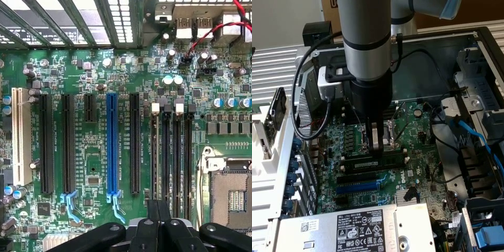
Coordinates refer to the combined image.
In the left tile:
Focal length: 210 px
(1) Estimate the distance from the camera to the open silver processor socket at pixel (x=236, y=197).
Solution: 7.3 inches.
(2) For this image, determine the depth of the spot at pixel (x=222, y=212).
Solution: 7.4 inches.
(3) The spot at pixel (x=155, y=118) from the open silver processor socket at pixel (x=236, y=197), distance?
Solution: 4.2 inches.
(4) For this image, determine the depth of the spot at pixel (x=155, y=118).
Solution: 7.5 inches.
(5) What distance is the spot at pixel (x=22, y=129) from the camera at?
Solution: 7.4 inches.
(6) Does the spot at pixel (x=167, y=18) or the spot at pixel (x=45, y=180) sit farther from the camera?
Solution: The spot at pixel (x=45, y=180).
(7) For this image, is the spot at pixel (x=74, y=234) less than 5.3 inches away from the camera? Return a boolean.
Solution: False
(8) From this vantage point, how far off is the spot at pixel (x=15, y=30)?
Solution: 8.0 inches.
